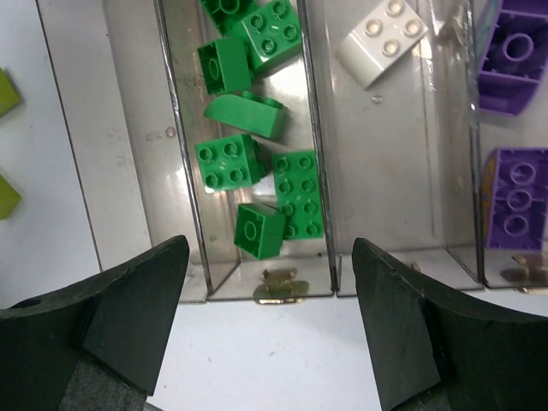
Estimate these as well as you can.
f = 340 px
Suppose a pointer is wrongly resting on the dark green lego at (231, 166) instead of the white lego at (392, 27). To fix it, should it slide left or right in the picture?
right
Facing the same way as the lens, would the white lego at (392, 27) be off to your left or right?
right
